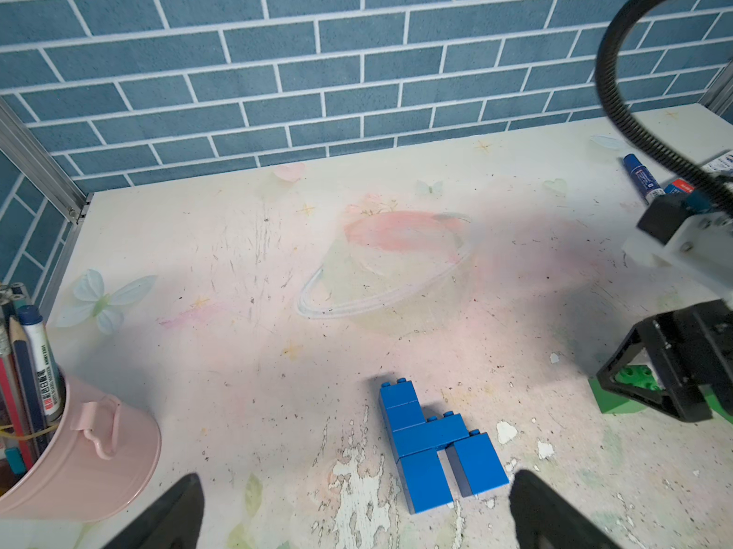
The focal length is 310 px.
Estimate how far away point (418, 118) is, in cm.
52.8
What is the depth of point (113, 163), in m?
0.50
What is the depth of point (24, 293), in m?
0.19
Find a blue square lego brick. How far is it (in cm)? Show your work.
Position in the image: (423, 480)
Edge pixels: (402, 487), (444, 475)
Size in pixels = sqrt((444 - 402)^2 + (487 - 475)^2) = 44 px
Actual size ≈ 3.5 cm
Distance = focal length * actual size / size in pixels = 310 * 3.5 / 44 = 24.7 cm
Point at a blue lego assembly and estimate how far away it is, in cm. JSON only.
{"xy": [420, 436], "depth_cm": 27.0}
